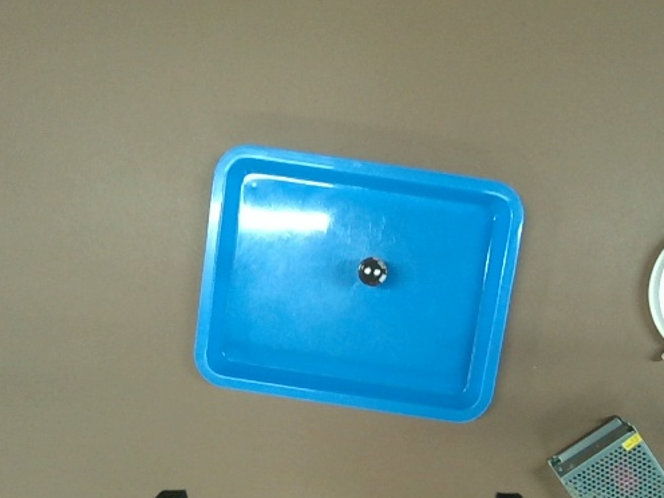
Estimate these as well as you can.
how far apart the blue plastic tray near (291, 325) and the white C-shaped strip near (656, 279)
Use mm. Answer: Taking depth into account, the blue plastic tray near (291, 325) and the white C-shaped strip near (656, 279) are 412 mm apart.
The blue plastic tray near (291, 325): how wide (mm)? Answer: The physical width of the blue plastic tray near (291, 325) comes out to 331 mm.
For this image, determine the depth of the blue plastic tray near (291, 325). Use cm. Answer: The estimated depth of the blue plastic tray near (291, 325) from the camera is 59.3 cm.
